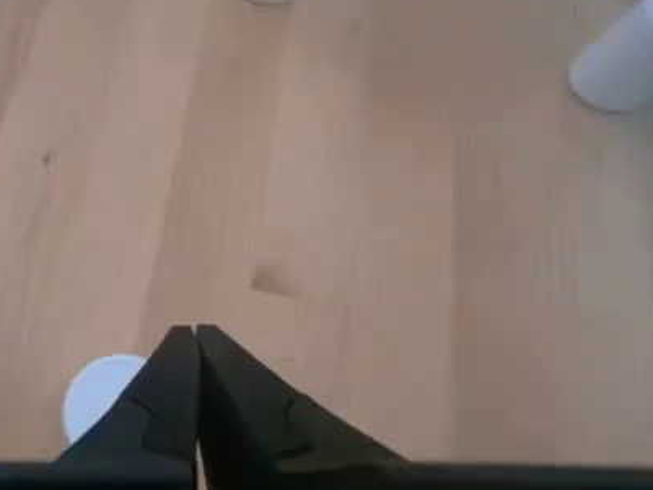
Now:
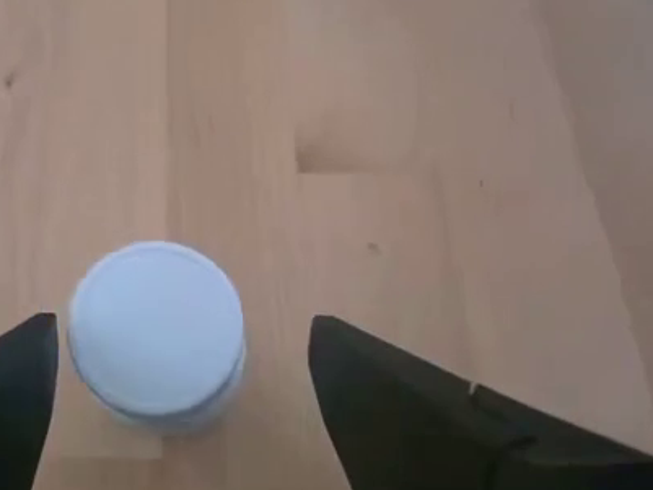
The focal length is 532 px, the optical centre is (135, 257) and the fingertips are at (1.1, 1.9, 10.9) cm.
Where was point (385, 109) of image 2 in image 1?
[327, 251]
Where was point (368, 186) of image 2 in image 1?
[299, 310]
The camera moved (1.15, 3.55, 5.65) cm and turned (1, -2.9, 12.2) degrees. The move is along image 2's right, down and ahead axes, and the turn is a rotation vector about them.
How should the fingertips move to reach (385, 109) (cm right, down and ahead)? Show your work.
Match in image 1: (327, 251)
Lens distortion: small
With the camera's turn undone = (327, 251) rotated by (-1, 2.9, -12.2) degrees = (353, 216)
Disparity in y = 216 - 109 = 107 px
Pixels from centre = 216 - 257 = -41 px
Depth = (focal length * move down - pixels from centre * move ahead) / disparity = (532 * 3.55 - (-41) * 5.65) / 107 = (1888.6 - (-231.65)) / 107 = 2120.25 / 107 = 19.8 cm
Right of the camera = (x - centre x) * depth / focal length = (385 - 135) * 19.8 / 532 = 9.3 cm
Down from the camera = (y - centre y) * depth / focal length = (109 - 257) * 19.8 / 532 = -5.5 cm
From the fingertips = (right, down, depth) - fingertips = (9.3, -5.5, 19.8) - (1.1, 1.9, 10.9) = (8.2, -7.4, 8.9) cm
If I closed now, would that point be between the fingertips? no
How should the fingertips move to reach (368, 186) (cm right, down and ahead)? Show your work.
Match in image 1: (299, 310)
Lens distortion: small
With the camera's turn undone = (299, 310) rotated by (-1, 2.9, -12.2) degrees = (338, 281)
Disparity in y = 281 - 186 = 95 px
Pixels from centre = 281 - 257 = 24 px
Depth = (focal length * move down - pixels from centre * move ahead) / disparity = (532 * 3.55 - 24 * 5.65) / 95 = (1888.6 - 135.6) / 95 = 1753 / 95 = 18.5 cm
Right of the camera = (x - centre x) * depth / focal length = (368 - 135) * 18.5 / 532 = 8.1 cm
Down from the camera = (y - centre y) * depth / focal length = (186 - 257) * 18.5 / 532 = -2.5 cm
From the fingertips = (right, down, depth) - fingertips = (8.1, -2.5, 18.5) - (1.1, 1.9, 10.9) = (7.0, -4.4, 7.6) cm
If I closed now, would that point be between the fingertips? no
